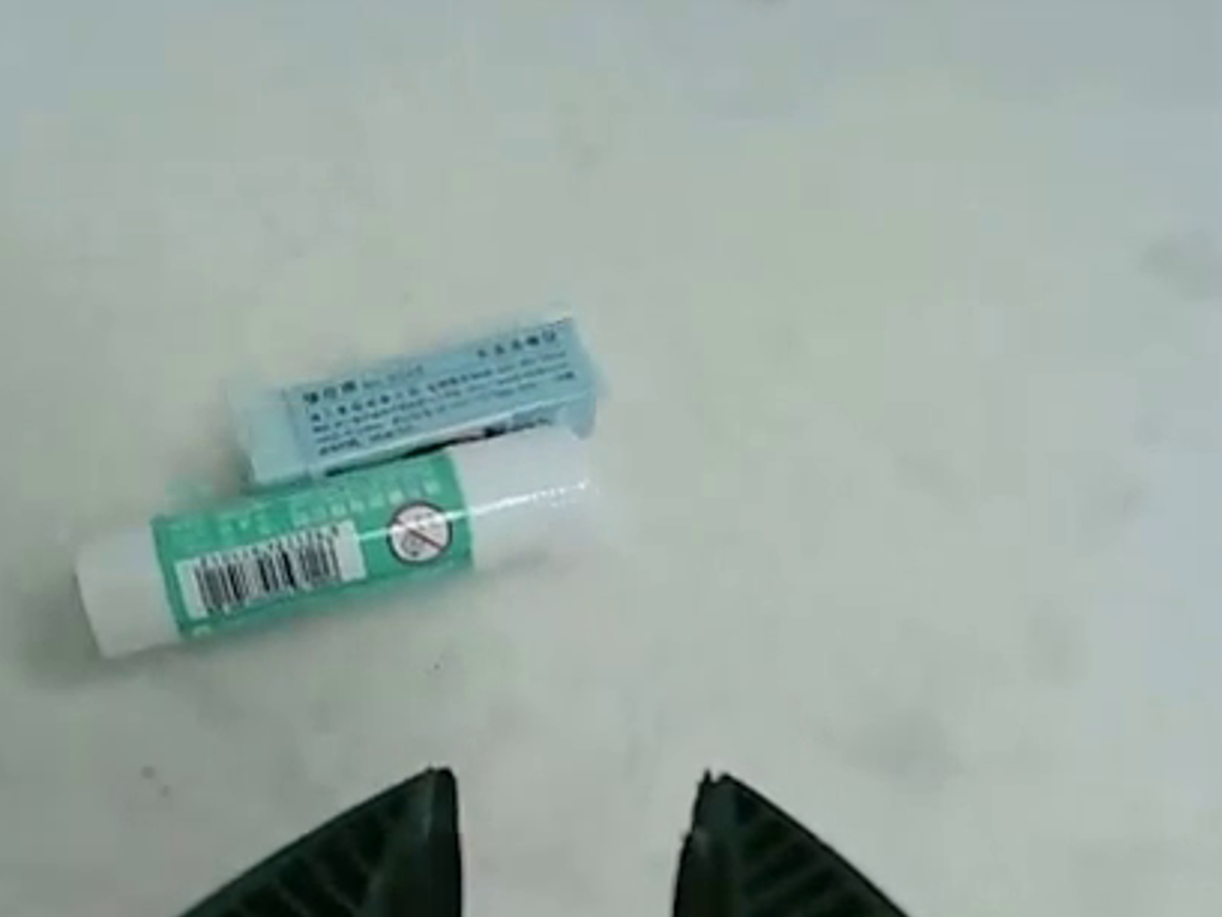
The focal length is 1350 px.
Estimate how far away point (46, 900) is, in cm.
21.4
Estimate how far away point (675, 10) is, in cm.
29.7
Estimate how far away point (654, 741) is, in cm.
23.1
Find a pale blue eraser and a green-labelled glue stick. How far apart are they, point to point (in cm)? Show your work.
Pale blue eraser: at (417, 397), depth ≈ 22.4 cm
Green-labelled glue stick: at (324, 549), depth ≈ 21.3 cm
Offset across the image ≈ 2.9 cm
Depth offset = 22.4 − 21.3 = 1.1 cm
Straight-line distance = √(offset across the image² + depth offset²) = √(2.9² + 1.1²) = 3.1 cm
